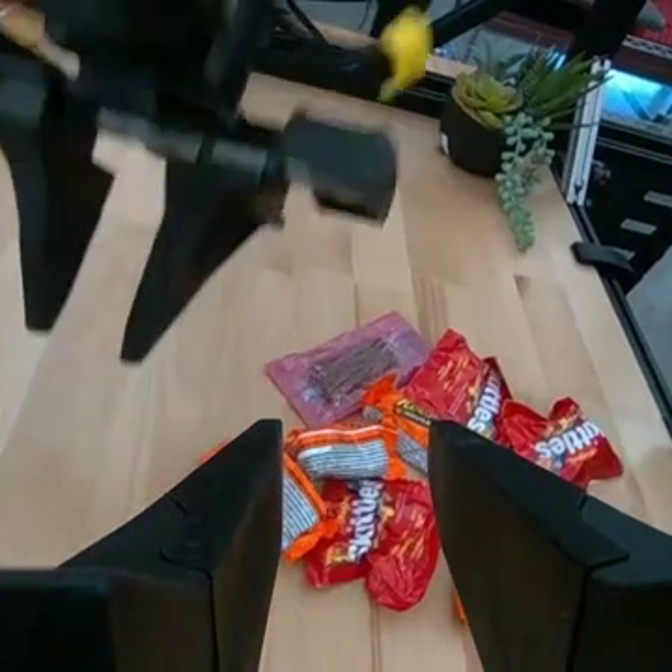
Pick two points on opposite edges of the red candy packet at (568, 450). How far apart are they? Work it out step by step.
Actual size ≈ 6.4 cm
Edges: (522, 404), (597, 479)
Size in pixels = √((597 - 522)² + (479 - 404)²) = 106 px
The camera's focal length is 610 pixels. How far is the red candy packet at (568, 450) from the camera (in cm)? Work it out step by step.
Distance = focal length · actual size / size in pixels = 610 · 6.4 / 106 = 36.8 cm
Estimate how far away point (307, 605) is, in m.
0.285
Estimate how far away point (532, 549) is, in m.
0.068
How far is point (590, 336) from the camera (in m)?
0.478
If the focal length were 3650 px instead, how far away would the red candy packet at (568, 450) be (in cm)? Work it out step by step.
Distance = focal length · actual size / size in pixels = 3650 · 6.4 / 106 = 220.4 cm
